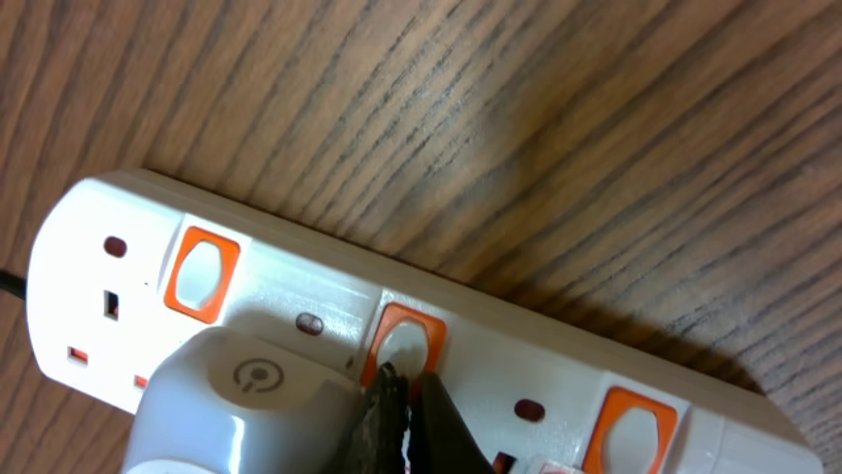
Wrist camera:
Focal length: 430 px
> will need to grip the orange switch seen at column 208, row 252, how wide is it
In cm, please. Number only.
1.5
